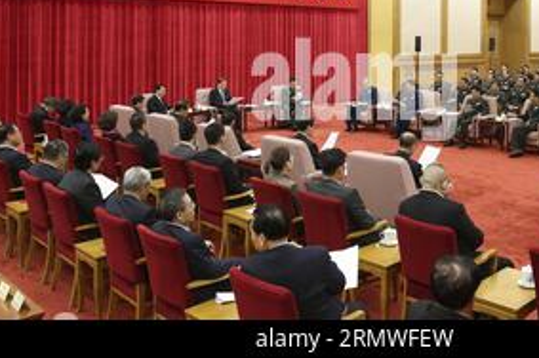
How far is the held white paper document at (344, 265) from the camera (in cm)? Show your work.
Opposite edges: (348, 247), (347, 290)
True size ≈ 22.4 cm
Size in the image = √((348 - 347)² + (290 - 247)²) = 43 px
Focal length ≈ 660 px
Depth = focal length · true size / size in the image = 660 · 22.4 / 43 = 343.8 cm
